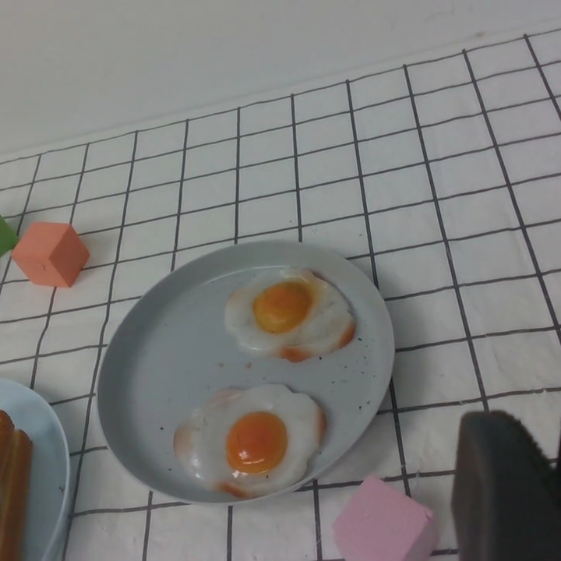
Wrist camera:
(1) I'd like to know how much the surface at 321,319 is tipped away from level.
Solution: about 3 deg
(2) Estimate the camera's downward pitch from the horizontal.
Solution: about 47 deg
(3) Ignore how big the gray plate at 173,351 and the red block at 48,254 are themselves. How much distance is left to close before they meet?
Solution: about 8.1 centimetres
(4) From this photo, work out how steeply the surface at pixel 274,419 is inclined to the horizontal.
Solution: about 11 deg
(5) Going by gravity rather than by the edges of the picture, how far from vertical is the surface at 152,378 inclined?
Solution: about 87 deg
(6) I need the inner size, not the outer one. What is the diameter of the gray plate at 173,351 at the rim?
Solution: about 17.0 centimetres
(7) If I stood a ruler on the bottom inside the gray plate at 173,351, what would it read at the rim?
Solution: about 1.6 centimetres
